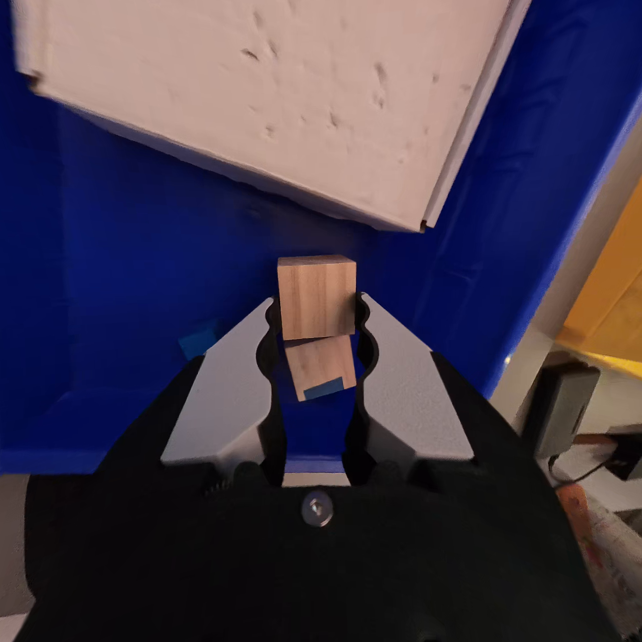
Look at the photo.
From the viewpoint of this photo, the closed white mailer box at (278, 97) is 98mm away.
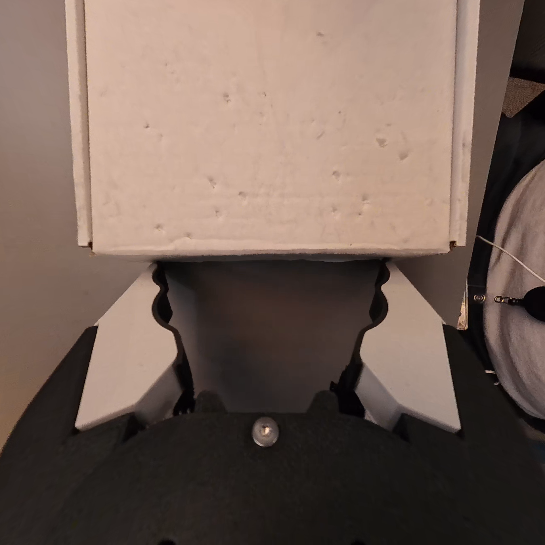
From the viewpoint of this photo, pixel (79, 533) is 38mm away.
